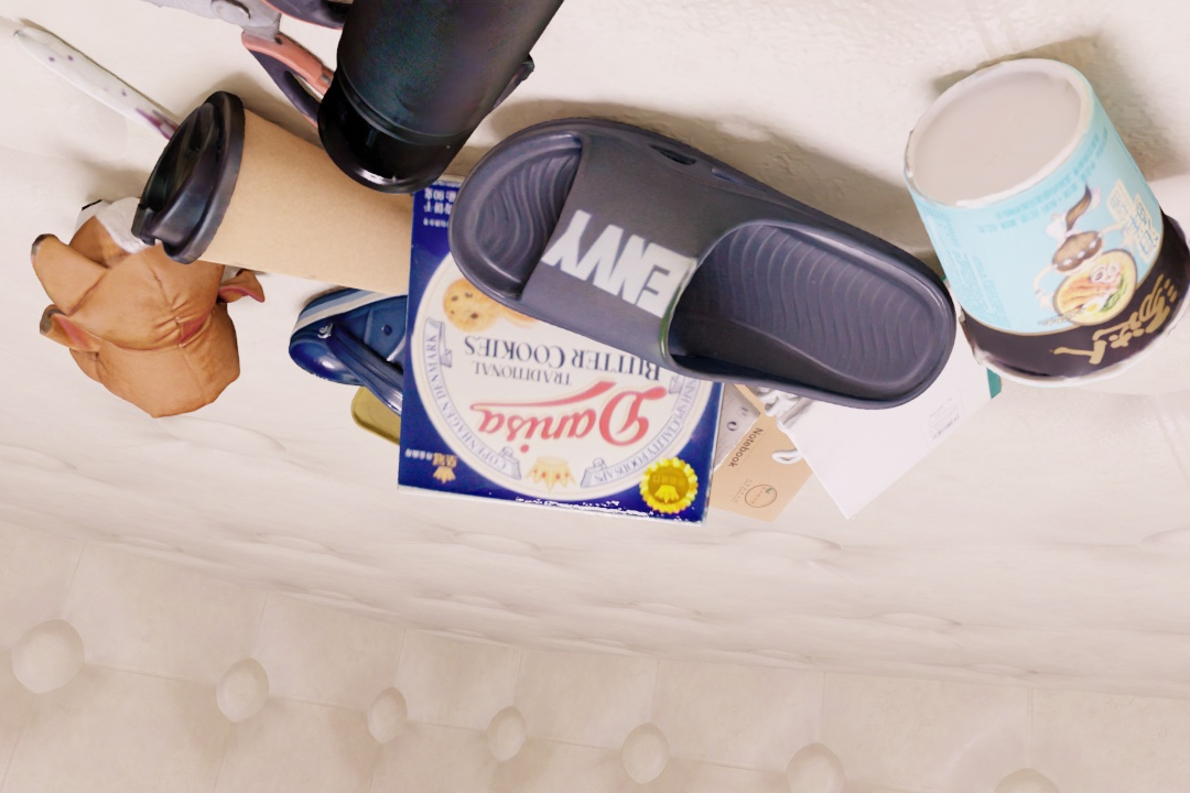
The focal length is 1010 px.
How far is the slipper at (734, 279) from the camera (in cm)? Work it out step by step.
Edges: (465, 180), (946, 363)
Physical size across the line of sight ≈ 25.2 cm
Size in pixels = sqrt((946 - 465)^2 + (363 - 180)^2) = 515 px
Depth = focal length * physical size / size in pixels = 1010 * 25.2 / 515 = 49.4 cm
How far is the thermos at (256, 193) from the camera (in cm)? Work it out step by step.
Edges: (163, 148), (407, 289)
Physical size across the line of sight ≈ 15.6 cm
Size in pixels = sqrt((407 - 163)^2 + (289 - 148)^2) = 282 px
Depth = focal length * physical size / size in pixels = 1010 * 15.6 / 282 = 55.9 cm
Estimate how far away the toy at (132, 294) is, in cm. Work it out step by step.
Edges: (32, 244), (240, 372)
Physical size across the line of sight ≈ 16.5 cm
Size in pixels = sqrt((240 - 32)^2 + (372 - 244)^2) = 244 px
Depth = focal length * physical size / size in pixels = 1010 * 16.5 / 244 = 68.3 cm
